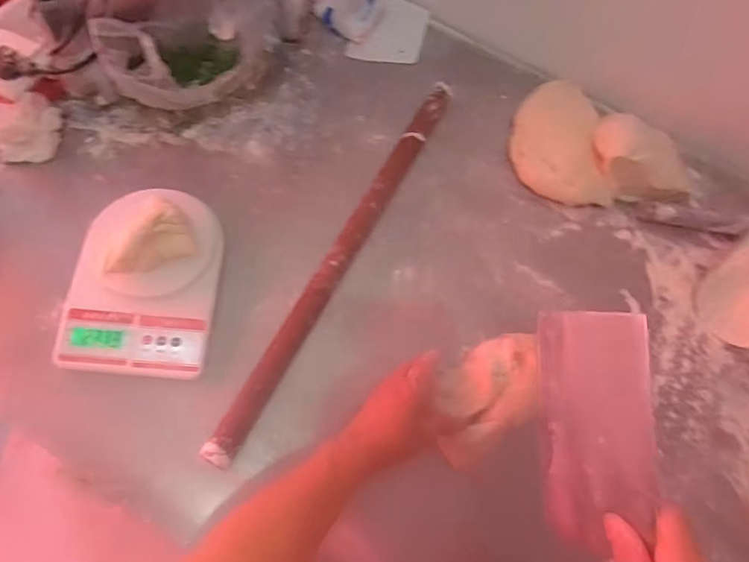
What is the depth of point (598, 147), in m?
0.606
